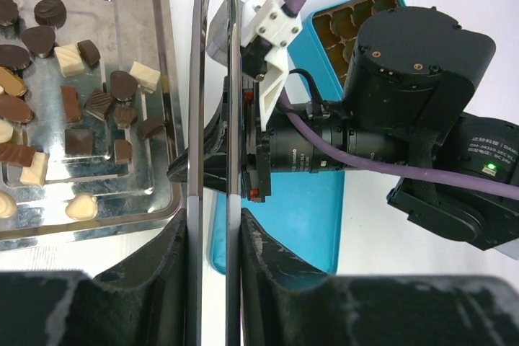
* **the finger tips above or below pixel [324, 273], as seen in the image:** above
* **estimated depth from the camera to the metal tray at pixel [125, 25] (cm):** 38
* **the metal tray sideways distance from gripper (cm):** 11 left
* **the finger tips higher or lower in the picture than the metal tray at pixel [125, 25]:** lower
